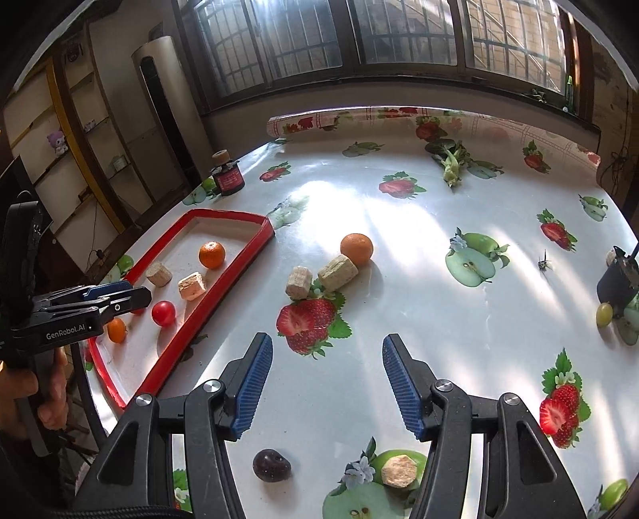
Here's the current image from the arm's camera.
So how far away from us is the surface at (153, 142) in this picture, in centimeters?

around 144.2 cm

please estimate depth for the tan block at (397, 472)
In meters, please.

around 0.117 m

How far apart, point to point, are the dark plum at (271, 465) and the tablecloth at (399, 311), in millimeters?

around 170 mm

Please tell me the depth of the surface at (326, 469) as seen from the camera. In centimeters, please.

around 14.1 cm

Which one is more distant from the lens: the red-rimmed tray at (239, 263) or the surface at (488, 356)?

the red-rimmed tray at (239, 263)

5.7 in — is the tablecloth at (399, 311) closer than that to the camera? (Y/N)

N

